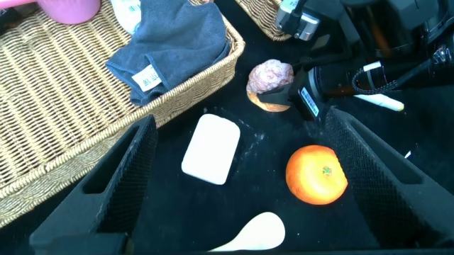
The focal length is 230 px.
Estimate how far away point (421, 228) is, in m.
0.064
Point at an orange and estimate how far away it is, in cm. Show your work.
Location: (316, 179)
Endpoints: (302, 148), (326, 203)
Apparent span = sqrt((326 - 302)^2 + (203 - 148)^2) = 60 px
Physical span: about 7.0 cm
Distance from the camera = focal length * physical span / apparent span = 230 * 7.0 / 60 = 26.8 cm
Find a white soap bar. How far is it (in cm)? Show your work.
Location: (210, 152)
Endpoints: (201, 178), (222, 118)
Apparent span = sqrt((222 - 201)^2 + (178 - 118)^2) = 64 px
Physical span: about 8.4 cm
Distance from the camera = focal length * physical span / apparent span = 230 * 8.4 / 64 = 30.2 cm
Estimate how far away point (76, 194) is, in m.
0.073
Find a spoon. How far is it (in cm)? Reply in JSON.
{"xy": [260, 236], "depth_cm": 27.7}
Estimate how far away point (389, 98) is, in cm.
37.1
